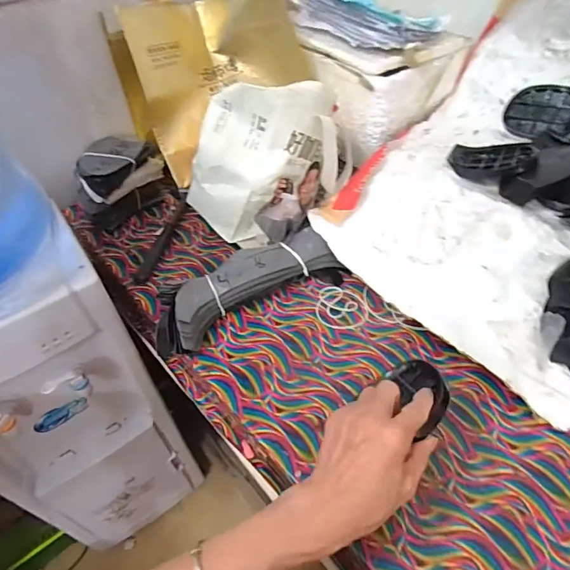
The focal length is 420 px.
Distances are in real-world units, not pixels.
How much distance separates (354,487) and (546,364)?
0.32 meters

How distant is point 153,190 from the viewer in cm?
78.6

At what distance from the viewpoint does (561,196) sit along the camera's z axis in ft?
1.97

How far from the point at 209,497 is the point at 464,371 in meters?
0.81

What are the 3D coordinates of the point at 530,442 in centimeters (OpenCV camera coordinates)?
(26.8, 17.2, 45.9)

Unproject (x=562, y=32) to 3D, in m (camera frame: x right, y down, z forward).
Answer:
(0.457, -0.415, 0.692)

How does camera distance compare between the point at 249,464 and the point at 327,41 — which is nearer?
the point at 249,464

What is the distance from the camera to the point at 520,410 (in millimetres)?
479

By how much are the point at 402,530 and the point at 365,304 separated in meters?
0.29

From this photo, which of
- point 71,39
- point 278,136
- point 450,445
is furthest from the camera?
point 71,39

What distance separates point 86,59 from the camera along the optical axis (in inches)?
28.74

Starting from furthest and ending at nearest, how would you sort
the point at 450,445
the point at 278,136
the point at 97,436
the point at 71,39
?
the point at 97,436 > the point at 71,39 > the point at 278,136 > the point at 450,445

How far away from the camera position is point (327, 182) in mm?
664

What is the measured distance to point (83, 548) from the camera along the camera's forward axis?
3.326ft

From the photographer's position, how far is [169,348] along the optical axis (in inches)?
21.24

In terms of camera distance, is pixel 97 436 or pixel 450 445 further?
pixel 97 436

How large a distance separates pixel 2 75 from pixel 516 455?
916 millimetres

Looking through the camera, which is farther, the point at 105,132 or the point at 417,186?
the point at 105,132

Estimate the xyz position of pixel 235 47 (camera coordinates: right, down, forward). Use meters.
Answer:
(-0.094, -0.448, 0.795)

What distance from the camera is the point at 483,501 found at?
1.391ft

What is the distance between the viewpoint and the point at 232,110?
62.6 cm

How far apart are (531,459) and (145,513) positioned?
86.9 centimetres

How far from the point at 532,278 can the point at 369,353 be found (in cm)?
25.3
